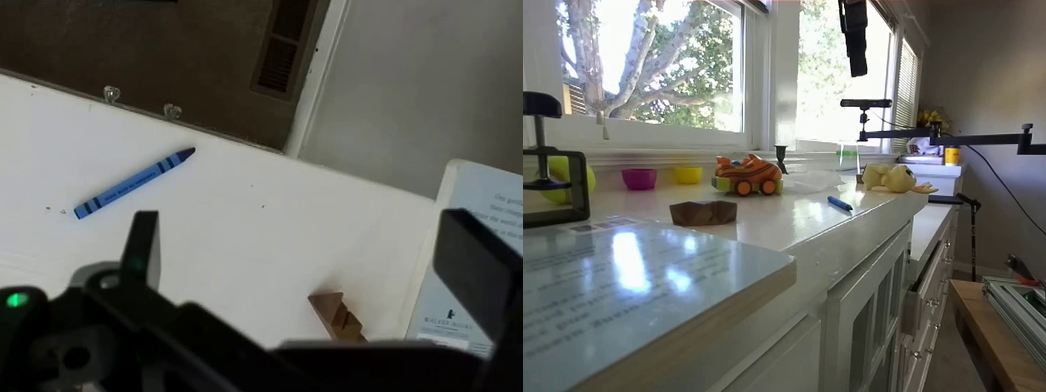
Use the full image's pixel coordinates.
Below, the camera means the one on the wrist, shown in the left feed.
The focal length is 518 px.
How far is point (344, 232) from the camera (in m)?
0.38
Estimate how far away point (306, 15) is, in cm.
146.2
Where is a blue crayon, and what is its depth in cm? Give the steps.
Pixel: (133, 183)
Edge pixels: (74, 214), (195, 148)
Size in the image = sqrt((195 - 74)^2 + (214 - 148)^2) = 138 px
Actual size: about 8.6 cm
Depth = focal length * actual size / size in the image = 518 * 8.6 / 138 = 32.3 cm
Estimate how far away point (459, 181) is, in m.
0.40
